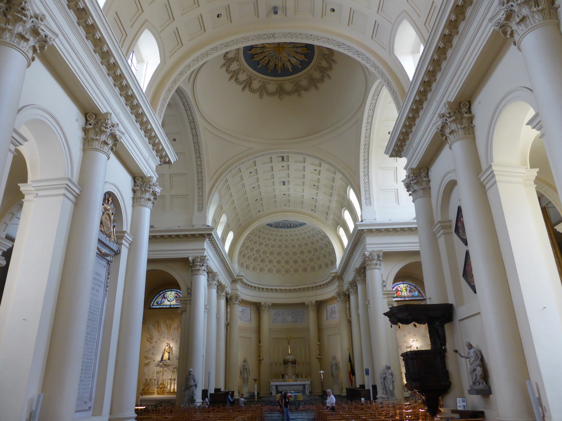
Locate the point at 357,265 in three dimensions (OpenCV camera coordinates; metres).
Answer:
(4.07, 2.94, 22.83)

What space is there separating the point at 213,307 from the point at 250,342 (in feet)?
34.0

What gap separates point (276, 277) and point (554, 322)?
27.9m

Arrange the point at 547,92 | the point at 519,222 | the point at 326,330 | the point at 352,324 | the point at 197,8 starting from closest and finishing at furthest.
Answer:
the point at 547,92 < the point at 519,222 < the point at 197,8 < the point at 352,324 < the point at 326,330

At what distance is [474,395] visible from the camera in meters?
8.88

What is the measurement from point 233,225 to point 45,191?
65.8 ft

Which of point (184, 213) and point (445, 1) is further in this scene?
point (184, 213)

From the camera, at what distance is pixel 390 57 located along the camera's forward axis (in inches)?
493

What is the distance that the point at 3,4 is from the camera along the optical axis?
6111 millimetres

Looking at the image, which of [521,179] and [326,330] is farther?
[326,330]

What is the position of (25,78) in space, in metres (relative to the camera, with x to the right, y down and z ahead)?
(-4.31, -2.24, 7.23)

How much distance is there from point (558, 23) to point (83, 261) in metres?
9.00

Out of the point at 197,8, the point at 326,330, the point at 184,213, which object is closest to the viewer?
the point at 197,8

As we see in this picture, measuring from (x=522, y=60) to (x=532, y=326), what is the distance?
445cm

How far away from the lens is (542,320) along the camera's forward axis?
709 cm

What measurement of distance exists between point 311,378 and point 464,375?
2284 centimetres

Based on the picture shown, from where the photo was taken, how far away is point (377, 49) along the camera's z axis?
13056mm

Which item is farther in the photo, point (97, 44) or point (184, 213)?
point (184, 213)

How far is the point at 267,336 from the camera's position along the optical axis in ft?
106

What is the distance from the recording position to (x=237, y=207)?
2685 centimetres

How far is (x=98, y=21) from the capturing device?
8.38 metres

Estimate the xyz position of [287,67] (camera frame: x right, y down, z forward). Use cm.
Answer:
(30, -664, 1985)

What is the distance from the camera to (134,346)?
1086 centimetres
